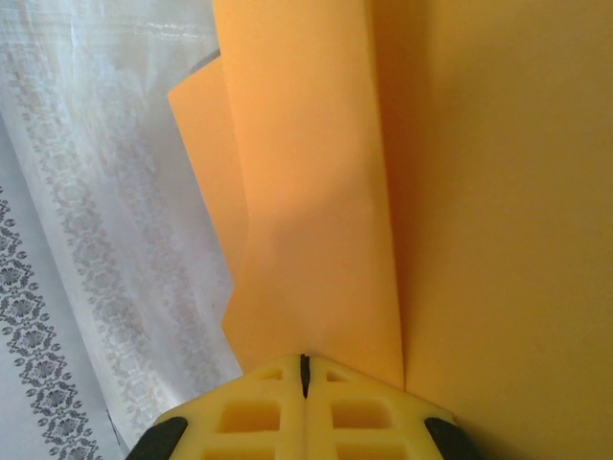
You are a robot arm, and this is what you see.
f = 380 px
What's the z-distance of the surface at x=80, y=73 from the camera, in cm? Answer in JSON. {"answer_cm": 18.0}
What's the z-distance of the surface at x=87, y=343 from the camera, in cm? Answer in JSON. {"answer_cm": 63.2}
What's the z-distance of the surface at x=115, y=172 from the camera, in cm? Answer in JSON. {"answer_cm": 18.4}
